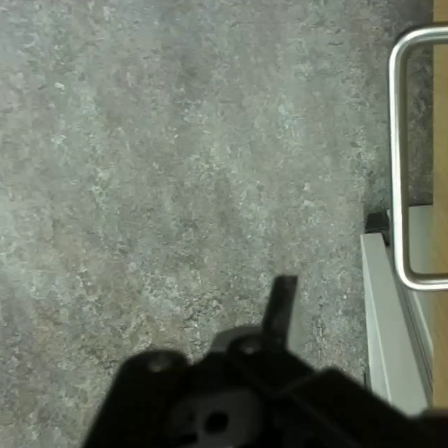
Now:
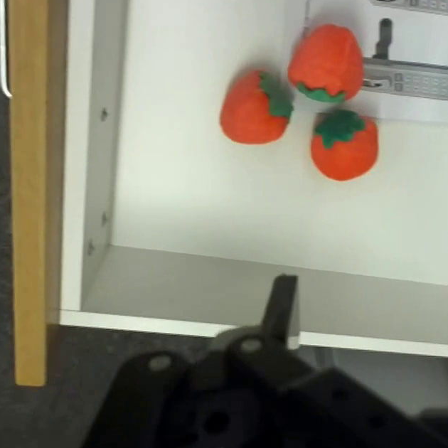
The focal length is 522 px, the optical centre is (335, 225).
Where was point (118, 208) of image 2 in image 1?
hidden
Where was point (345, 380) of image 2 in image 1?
on the gripper
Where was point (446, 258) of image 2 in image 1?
out of view
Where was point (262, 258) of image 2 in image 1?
hidden
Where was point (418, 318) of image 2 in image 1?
out of view
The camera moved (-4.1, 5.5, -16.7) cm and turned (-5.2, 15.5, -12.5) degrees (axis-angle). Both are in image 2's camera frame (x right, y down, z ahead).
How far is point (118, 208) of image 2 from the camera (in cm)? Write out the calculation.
In image 1: hidden, so can't triangulate
Depth by eye ≈ 41.1 cm
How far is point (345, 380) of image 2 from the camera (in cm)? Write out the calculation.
In image 1: it moves with the camera, so can't triangulate
Depth by eye ≈ 9.6 cm
